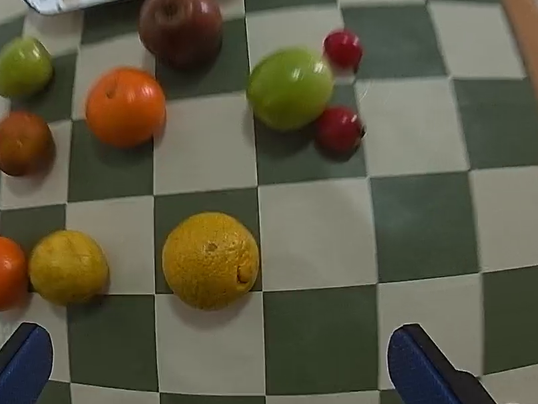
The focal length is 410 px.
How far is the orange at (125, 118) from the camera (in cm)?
30.8
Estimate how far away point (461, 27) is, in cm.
27.9
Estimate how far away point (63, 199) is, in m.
0.335
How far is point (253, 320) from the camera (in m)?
0.282
